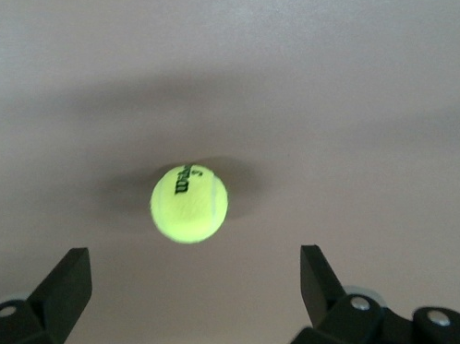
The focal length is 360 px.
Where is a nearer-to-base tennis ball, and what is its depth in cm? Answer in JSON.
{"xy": [189, 198], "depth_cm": 29.0}
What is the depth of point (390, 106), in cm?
32.7
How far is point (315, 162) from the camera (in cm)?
34.2
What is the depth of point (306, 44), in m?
0.315
